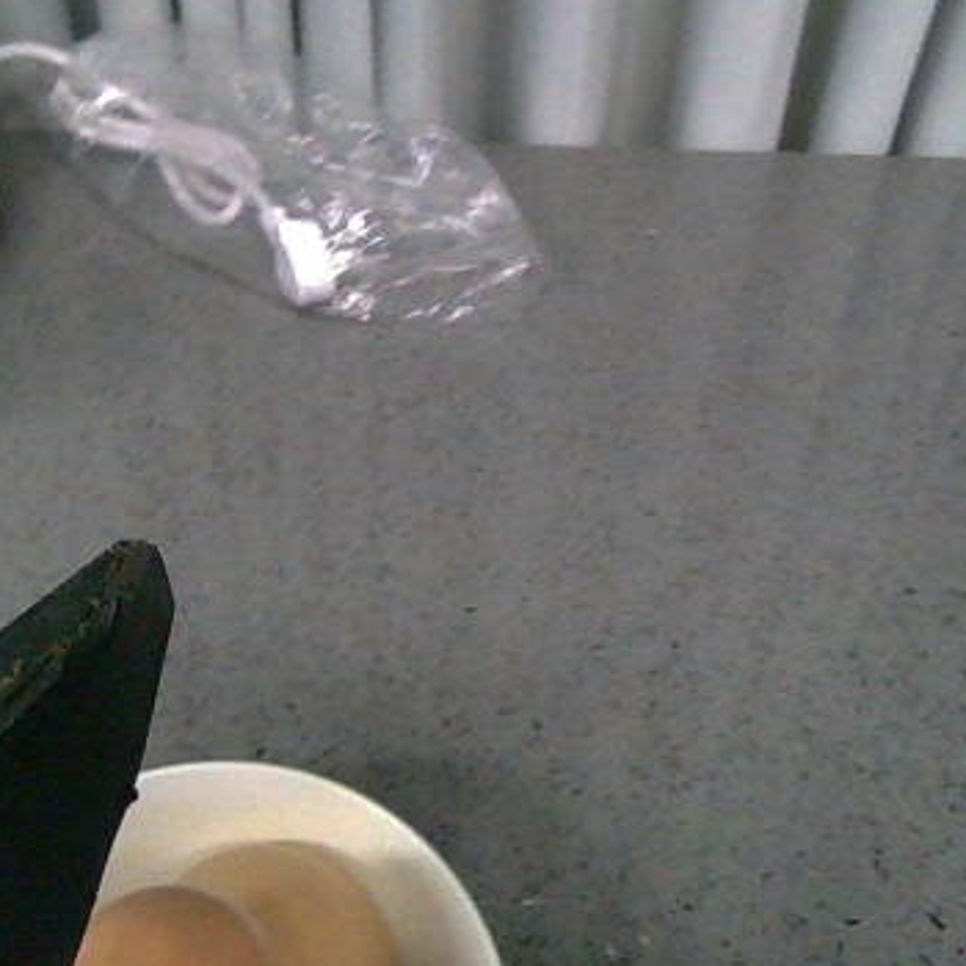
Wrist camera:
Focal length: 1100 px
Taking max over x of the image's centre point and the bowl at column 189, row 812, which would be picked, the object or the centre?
the centre
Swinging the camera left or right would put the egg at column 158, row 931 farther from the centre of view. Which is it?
right
